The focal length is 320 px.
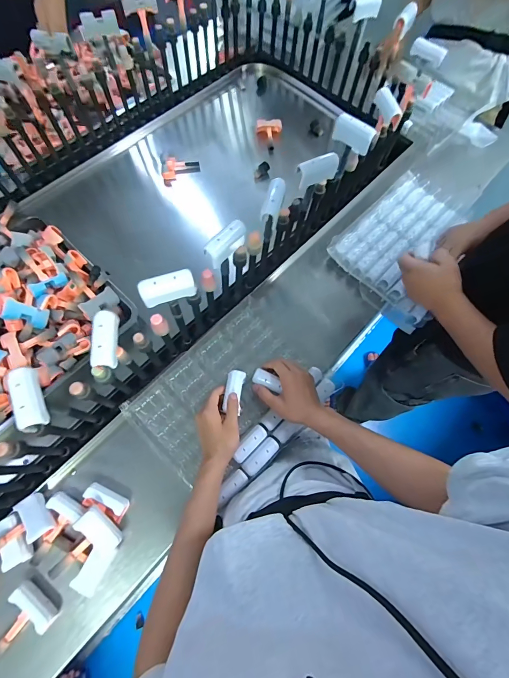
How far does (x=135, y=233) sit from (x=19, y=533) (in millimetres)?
950

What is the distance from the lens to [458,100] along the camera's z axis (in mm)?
1060

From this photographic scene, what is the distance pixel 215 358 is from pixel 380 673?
20.80 inches

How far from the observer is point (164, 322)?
518mm

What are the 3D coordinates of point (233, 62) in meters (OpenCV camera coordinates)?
(-0.071, -0.927, 1.077)

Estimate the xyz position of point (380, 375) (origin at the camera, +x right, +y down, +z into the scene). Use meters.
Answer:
(0.401, 0.115, 1.020)

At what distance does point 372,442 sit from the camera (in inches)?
19.50

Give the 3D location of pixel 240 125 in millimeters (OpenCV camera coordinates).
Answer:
(-52, -784, 1176)

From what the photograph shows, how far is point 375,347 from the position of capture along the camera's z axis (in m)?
1.597

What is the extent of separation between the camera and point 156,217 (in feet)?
3.912

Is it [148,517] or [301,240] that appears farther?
[301,240]

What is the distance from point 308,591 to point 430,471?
22.5 cm

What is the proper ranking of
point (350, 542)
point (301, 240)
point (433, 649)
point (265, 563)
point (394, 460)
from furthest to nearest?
point (301, 240)
point (394, 460)
point (265, 563)
point (350, 542)
point (433, 649)

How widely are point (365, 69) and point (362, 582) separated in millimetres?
1216

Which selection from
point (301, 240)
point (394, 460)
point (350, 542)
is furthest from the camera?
point (301, 240)

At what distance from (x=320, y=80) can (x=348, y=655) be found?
1321 mm

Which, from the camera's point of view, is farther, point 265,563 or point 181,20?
point 181,20

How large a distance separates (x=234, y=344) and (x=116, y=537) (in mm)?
401

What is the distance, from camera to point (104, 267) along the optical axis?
44.33 inches

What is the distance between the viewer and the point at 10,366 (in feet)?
1.987

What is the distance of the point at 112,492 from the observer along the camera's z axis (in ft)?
1.894

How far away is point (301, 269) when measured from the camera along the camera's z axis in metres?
0.790

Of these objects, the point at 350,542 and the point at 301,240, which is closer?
the point at 350,542
